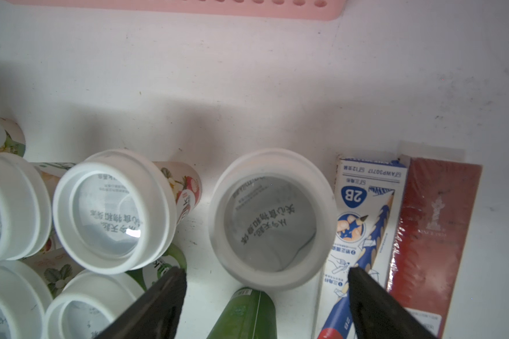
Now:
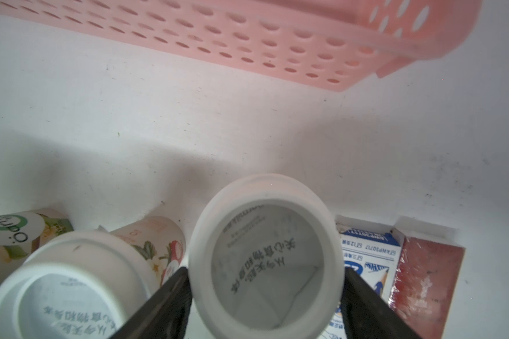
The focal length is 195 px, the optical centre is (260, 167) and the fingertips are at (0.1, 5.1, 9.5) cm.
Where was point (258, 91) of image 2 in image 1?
[254, 34]
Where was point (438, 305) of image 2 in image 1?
[454, 228]
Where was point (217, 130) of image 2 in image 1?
[220, 78]
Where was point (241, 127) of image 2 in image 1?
[241, 72]
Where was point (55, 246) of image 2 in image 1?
[94, 157]
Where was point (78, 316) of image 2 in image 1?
[114, 216]
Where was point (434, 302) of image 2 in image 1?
[448, 225]
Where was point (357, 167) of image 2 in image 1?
[357, 96]
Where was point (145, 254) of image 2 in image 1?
[163, 173]
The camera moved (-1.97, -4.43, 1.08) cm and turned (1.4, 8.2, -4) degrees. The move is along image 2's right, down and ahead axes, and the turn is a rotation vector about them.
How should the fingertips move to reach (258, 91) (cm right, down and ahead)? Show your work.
Match in image 1: (254, 34)
Lens distortion: small, but non-square pixels can throw off triangulation
Estimated depth: about 15.1 cm
Right of the camera: about -0.1 cm
Down from the camera: about -5.5 cm
From the fingertips = (right, down, depth) - fingertips = (-0.1, -5.5, 15.1) - (0.1, 5.1, 9.5) = (-0.2, -10.6, 5.6) cm
Between the fingers? no
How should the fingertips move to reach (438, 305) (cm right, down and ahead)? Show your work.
Match in image 1: (454, 228)
Lens distortion: small
Without the rotation = (454, 228) rotated by (-1.4, -8.2, 4) degrees = (402, 237)
Disparity in y = 237 - 305 = -68 px
Pixels from centre = 237 - 167 = 70 px
Depth = (focal length * move down - pixels from centre * move ahead) / disparity = (195 * (-4.43) - 70 * 1.08) / (-68) = (-863.85 - 75.6) / (-68) = -939.45 / (-68) = 13.8 cm
Right of the camera: about 12.7 cm
Down from the camera: about 9.2 cm
From the fingertips = (right, down, depth) - fingertips = (12.7, 9.2, 13.8) - (0.1, 5.1, 9.5) = (12.6, 4.1, 4.3) cm
Between the fingers? no
